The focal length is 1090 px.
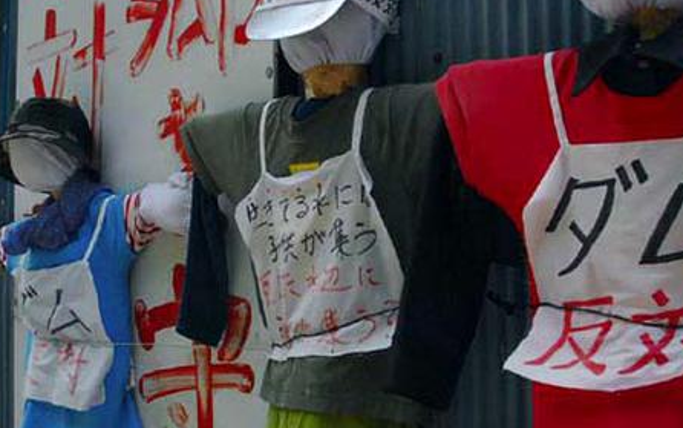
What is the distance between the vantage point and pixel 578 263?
1.72m

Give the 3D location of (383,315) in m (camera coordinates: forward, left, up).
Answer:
(2.13, -0.08, -0.20)

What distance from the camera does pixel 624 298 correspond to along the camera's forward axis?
1.67 meters

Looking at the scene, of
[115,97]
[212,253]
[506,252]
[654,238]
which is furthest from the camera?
[115,97]

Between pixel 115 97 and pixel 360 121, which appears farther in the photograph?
pixel 115 97

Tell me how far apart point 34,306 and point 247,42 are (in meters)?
1.03

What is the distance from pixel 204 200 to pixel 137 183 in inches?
21.5

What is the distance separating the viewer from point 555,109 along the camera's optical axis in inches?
68.3

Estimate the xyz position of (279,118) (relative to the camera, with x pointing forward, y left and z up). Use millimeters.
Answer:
(2330, 134, 204)

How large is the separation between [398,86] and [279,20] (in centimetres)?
28

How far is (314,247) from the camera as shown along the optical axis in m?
2.21

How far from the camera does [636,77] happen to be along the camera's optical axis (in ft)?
5.36

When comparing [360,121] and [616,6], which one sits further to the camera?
[360,121]

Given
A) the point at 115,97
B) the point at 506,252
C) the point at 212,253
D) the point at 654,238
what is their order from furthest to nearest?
the point at 115,97 → the point at 212,253 → the point at 506,252 → the point at 654,238

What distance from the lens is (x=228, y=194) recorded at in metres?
2.45

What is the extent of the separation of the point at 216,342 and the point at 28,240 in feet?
2.61

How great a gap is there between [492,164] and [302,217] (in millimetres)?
534

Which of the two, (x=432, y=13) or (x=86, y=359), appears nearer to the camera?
(x=432, y=13)

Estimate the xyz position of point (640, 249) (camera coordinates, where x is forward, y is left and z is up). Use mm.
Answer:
(1639, -441, -52)

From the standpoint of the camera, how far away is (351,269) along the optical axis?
215 centimetres

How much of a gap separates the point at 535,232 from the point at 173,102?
4.62 feet

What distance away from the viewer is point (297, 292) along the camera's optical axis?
2.25 m

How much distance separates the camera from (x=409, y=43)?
2384 millimetres
